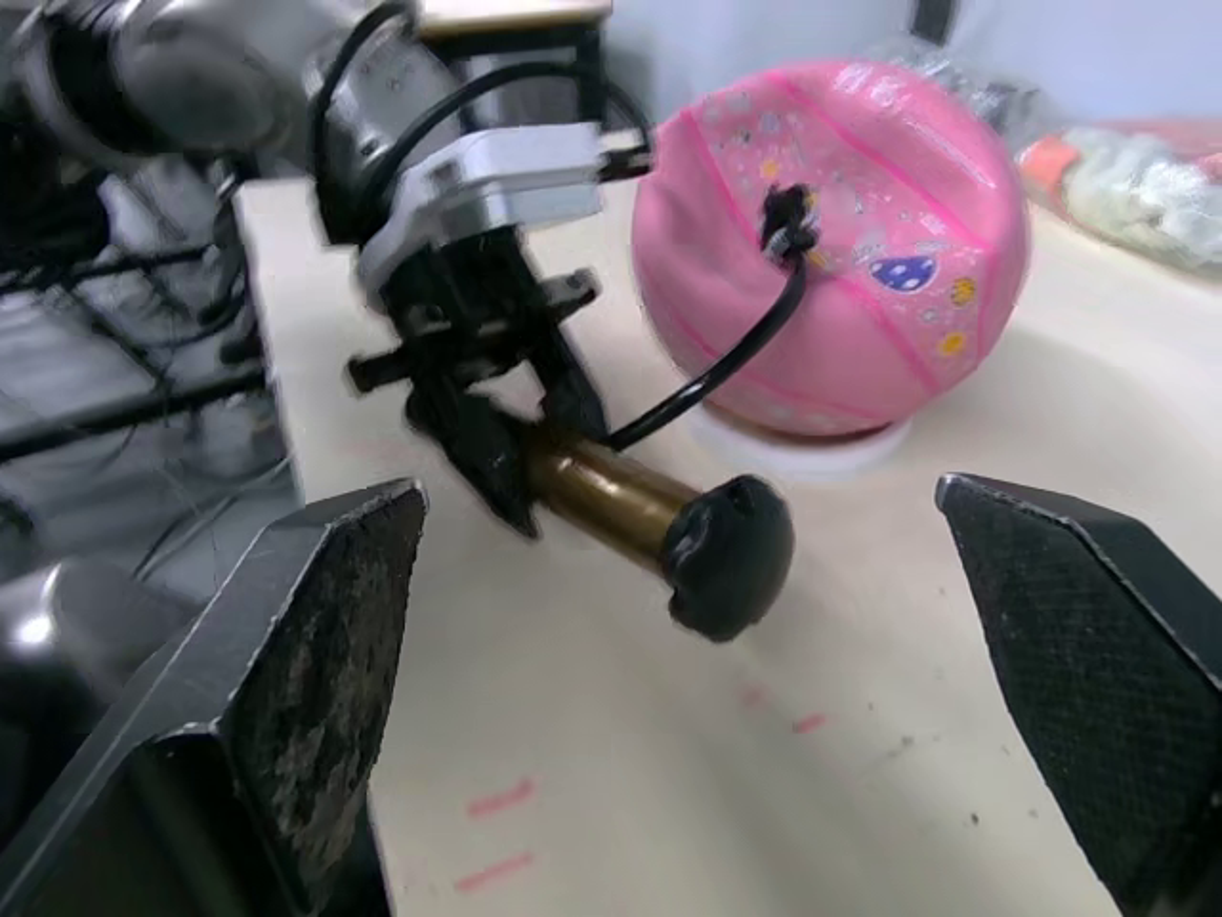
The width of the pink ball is 6.0 inches.
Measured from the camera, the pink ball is 10.7 inches away.
